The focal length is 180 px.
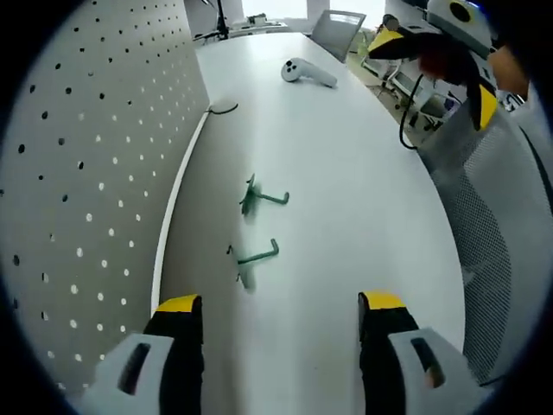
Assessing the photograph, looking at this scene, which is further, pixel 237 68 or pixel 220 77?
pixel 237 68

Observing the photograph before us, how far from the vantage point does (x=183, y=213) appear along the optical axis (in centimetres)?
18.9

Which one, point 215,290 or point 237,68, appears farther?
point 237,68

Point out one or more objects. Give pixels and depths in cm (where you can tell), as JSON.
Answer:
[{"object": "white controller", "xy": [302, 72], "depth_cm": 31.6}, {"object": "pegboard", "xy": [78, 174]}, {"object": "white worktop", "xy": [346, 190], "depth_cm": 19.3}]

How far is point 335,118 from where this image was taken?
0.26m

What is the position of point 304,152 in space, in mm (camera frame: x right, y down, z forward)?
(33, -75, 223)

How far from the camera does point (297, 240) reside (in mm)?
169

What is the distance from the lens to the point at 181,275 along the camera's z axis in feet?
0.51

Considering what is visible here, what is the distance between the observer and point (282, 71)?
33.5cm

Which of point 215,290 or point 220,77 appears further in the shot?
point 220,77

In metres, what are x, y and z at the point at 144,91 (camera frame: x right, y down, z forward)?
(-0.137, -0.122, 0.117)

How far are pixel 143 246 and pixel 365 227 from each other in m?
0.22

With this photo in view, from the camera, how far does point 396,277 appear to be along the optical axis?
14.4 centimetres

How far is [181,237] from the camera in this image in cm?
17.5

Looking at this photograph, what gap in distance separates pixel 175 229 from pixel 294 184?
142 mm

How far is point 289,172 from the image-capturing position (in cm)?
20.8

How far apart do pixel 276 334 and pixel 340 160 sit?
0.20m

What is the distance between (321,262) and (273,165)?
12.4 centimetres
